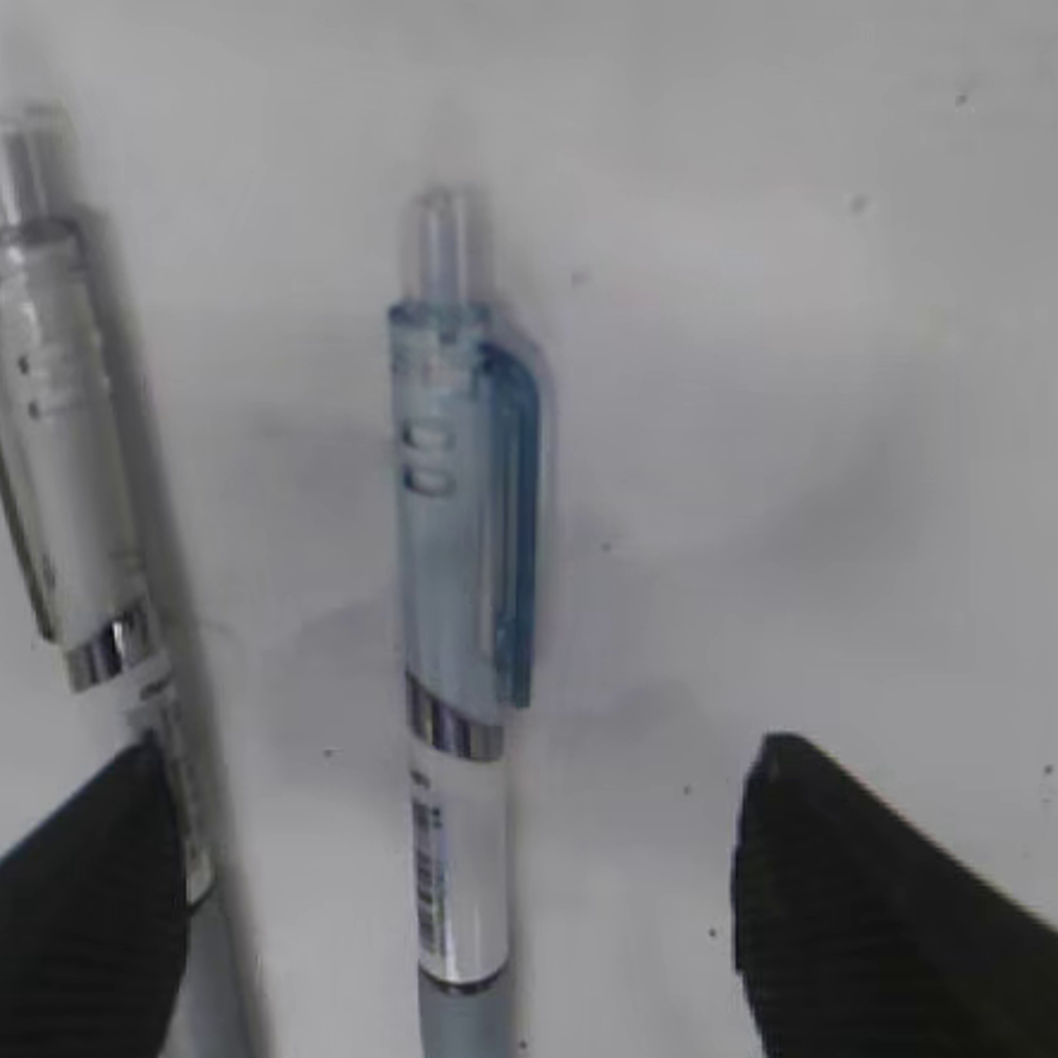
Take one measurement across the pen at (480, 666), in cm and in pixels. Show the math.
Physical span ~ 1.5 cm
Edges: (406, 669), (530, 665)
Span in pixels = sqrt((530 - 406)**2 + (669 - 665)**2) = 124 px
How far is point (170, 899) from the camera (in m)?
0.113
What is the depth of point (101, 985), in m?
0.095
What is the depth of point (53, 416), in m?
0.126
